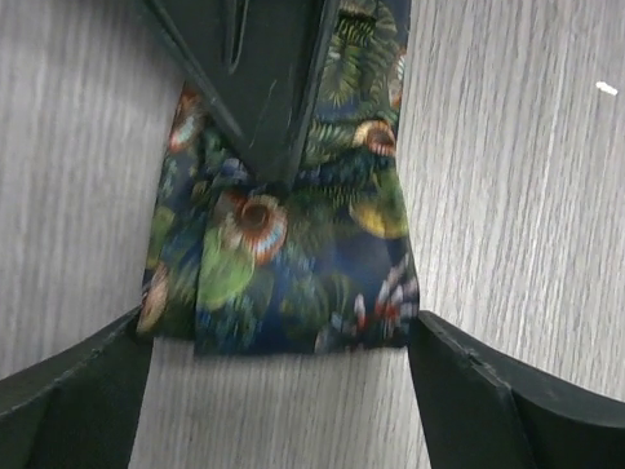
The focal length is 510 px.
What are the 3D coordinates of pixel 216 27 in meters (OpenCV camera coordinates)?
(-0.023, -0.049, 0.123)

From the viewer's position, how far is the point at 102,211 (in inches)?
6.03

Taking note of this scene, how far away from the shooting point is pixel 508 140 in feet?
0.59

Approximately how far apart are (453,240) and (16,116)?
0.14 metres

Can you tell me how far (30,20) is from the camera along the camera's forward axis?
150 mm

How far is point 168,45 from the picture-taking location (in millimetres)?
125

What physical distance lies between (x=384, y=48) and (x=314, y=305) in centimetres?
8.3

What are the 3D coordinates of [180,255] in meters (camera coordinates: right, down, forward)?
(-0.037, 0.006, 0.141)

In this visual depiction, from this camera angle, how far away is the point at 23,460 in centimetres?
7.2

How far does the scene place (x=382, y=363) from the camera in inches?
6.68

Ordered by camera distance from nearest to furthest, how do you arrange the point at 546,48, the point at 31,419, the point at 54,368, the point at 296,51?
the point at 31,419 < the point at 54,368 < the point at 296,51 < the point at 546,48

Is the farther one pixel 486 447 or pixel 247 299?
pixel 247 299

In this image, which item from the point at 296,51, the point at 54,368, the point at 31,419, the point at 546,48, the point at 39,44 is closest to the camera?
the point at 31,419

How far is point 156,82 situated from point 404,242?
90mm

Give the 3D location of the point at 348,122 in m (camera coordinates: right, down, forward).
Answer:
(0.010, -0.033, 0.151)

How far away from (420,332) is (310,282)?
0.108ft

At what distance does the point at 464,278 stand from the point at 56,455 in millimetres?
136

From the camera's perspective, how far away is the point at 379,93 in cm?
15.4

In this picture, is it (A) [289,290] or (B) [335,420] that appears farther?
(B) [335,420]

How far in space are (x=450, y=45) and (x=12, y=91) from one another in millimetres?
140

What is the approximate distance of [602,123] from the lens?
187 mm

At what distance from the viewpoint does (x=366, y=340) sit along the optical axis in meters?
0.14

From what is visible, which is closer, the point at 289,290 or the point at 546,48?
the point at 289,290
